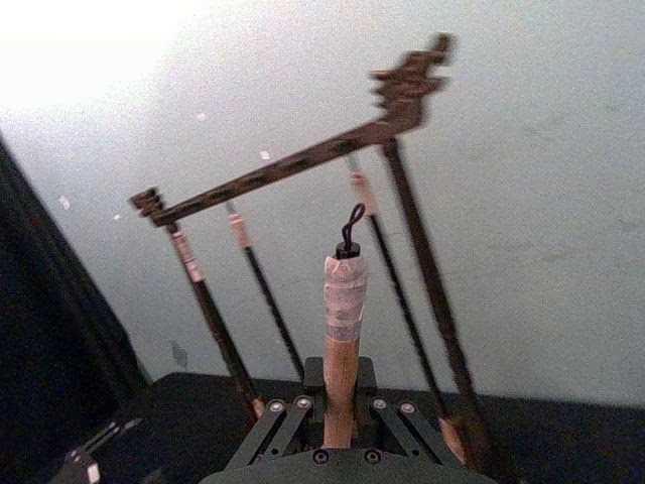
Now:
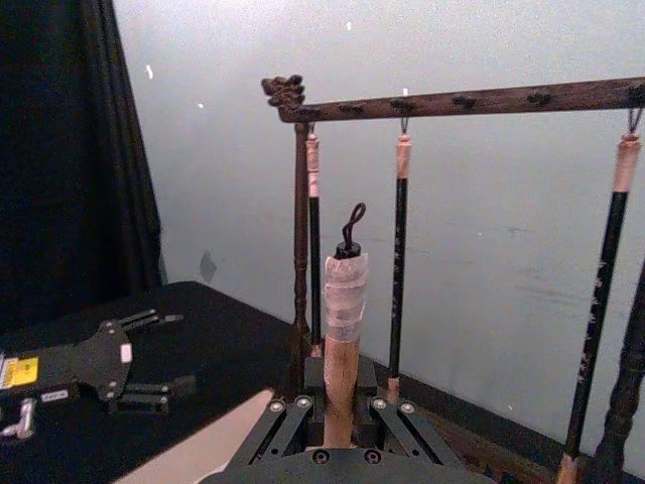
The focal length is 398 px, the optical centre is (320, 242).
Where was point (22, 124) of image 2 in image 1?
out of view
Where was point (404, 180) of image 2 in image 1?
[248, 249]
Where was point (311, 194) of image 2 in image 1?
[196, 279]
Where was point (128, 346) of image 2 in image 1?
[94, 466]
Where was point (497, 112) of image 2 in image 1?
[283, 179]
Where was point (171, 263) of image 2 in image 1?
[148, 362]
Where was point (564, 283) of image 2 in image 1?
[444, 266]
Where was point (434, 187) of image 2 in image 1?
[319, 222]
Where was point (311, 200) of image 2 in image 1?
[198, 283]
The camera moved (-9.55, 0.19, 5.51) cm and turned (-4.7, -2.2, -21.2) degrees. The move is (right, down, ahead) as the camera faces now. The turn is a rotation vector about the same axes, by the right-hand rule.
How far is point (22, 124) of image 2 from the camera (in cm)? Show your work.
In image 1: out of view, so can't triangulate
Depth by eye: about 78.1 cm
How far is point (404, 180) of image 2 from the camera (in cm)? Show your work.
In image 1: (248, 249)
Lens distortion: small
Without the rotation = (248, 249) rotated by (4.7, 2.2, 21.2) degrees = (271, 193)
Disparity in x = 271 - 404 = -133 px
Pixels from centre = 271 - 320 = -49 px
Depth = (focal length * move right - pixels from centre * move ahead) / disparity = (398 * (-9.55) - (-49) * 5.51) / (-133) = (-3800.9 - (-269.99)) / (-133) = -3530.91 / (-133) = 26.5 cm
